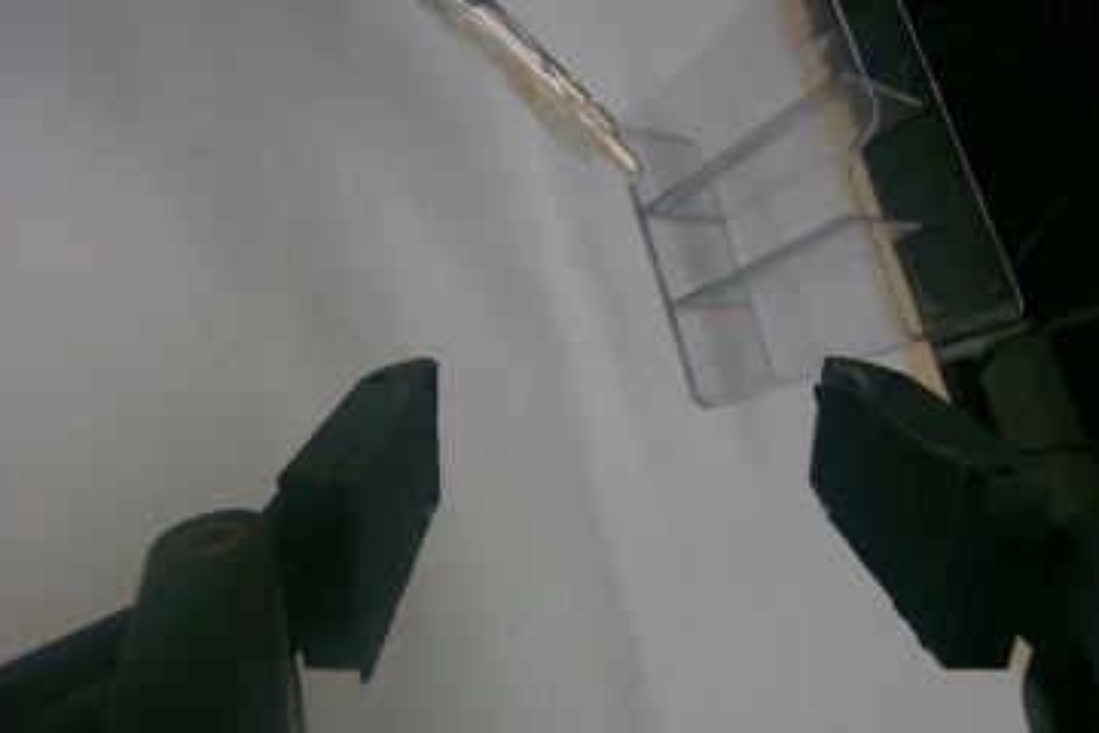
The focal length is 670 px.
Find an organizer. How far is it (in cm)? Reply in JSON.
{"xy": [825, 251], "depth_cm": 21.6}
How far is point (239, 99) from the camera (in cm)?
18.2
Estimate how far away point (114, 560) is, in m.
0.135
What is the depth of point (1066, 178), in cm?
143.2
